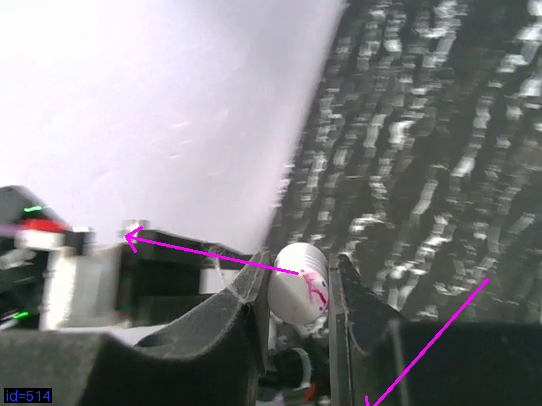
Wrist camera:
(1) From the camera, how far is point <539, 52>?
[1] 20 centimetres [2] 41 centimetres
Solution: 2
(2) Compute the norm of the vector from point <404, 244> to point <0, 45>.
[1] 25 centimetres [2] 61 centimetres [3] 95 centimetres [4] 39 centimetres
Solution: 2
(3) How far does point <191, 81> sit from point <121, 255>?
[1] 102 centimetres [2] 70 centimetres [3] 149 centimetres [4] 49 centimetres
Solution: 4
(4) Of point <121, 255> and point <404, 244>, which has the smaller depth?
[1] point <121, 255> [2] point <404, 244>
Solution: 1
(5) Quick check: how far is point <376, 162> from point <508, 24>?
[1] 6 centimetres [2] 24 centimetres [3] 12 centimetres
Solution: 2
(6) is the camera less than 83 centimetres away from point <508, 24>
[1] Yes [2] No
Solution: 1
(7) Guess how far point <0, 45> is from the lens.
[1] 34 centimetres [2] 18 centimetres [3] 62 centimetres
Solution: 3
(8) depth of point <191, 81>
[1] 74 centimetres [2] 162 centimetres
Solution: 1
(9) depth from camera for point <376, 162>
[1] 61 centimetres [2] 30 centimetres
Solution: 1
